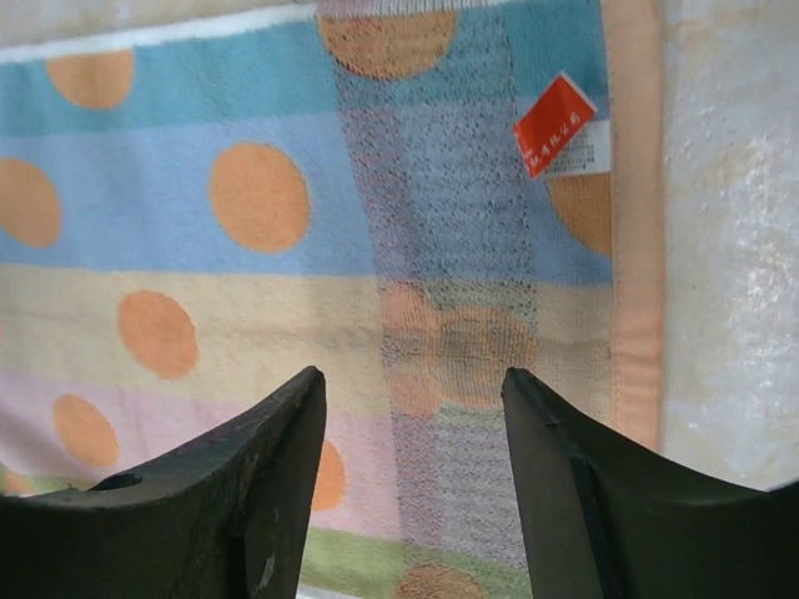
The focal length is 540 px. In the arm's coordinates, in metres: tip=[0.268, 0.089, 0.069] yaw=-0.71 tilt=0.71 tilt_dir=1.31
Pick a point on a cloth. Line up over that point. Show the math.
Cloth: at (224, 202)
Where the gripper would land: (471, 327)
Error right in the image ≈ -0.104 m
Error up in the image ≈ 0.043 m
Image right, in the arm's axes = (cos(yaw), sin(yaw)) = (cos(-0.71), sin(-0.71)) = (0.758, -0.652)
Image up, in the arm's axes = (-sin(yaw), cos(yaw)) = (0.652, 0.758)
Move = error right * image right + error up * image up = -0.104 * (0.758, -0.652) + 0.043 * (0.652, 0.758) = (-0.051, 0.100) m
Goal = tip + move = (0.268, 0.089) + (-0.051, 0.100) = (0.217, 0.189) m
Length of the move = sqrt((-0.051)^2 + 0.100^2) = 0.112 m
Lined up to begin with (within 0.02 m)? 0.112 >= 0.02, so no
